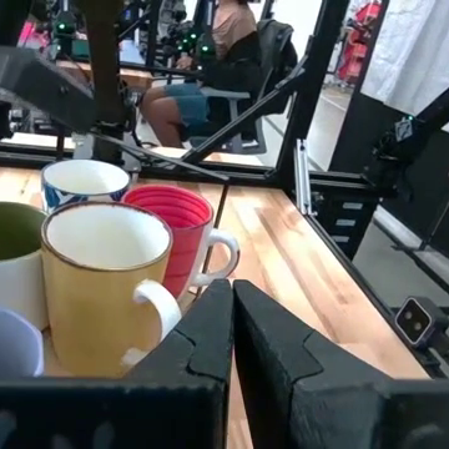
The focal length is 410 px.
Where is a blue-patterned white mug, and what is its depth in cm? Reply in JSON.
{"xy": [77, 180], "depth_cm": 39.4}
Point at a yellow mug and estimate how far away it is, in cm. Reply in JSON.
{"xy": [114, 309], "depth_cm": 27.9}
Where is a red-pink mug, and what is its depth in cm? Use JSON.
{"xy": [183, 210], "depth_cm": 39.2}
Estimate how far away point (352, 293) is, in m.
0.567
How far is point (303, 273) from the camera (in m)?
0.590
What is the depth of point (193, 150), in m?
0.788
